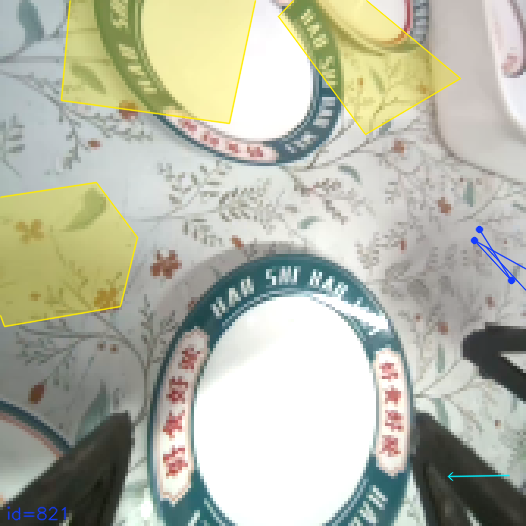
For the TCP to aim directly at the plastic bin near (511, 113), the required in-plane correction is 8.0 inches right and 3.1 inches up.
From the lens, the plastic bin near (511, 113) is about 9.8 inches away.
